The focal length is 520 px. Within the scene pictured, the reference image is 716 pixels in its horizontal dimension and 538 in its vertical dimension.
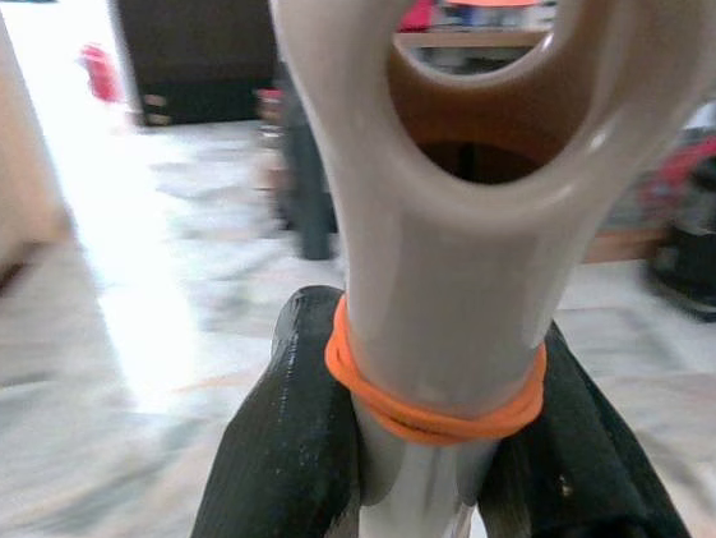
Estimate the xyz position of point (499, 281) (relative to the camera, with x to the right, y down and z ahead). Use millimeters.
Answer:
(16, 1, 56)

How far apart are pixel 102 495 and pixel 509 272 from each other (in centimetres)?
108.1

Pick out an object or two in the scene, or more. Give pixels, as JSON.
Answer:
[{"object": "orange rubber band", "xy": [433, 418]}]

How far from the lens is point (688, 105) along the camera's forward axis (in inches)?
2.05

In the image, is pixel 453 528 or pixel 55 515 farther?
pixel 55 515

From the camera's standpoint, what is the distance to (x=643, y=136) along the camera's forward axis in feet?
0.178

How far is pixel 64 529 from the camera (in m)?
0.887

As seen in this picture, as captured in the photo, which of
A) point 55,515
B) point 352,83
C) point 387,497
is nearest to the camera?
point 352,83

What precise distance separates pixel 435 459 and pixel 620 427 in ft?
0.073

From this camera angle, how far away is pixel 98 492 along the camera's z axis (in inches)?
37.08

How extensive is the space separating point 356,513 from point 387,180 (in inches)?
1.59

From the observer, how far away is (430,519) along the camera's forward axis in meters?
0.076

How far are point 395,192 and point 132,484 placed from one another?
3.509ft

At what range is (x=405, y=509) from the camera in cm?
7.4

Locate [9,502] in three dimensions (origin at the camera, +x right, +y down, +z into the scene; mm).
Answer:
(-624, 419, 935)

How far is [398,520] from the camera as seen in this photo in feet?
0.256

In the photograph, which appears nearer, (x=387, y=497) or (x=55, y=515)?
(x=387, y=497)

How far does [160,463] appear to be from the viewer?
99.1cm
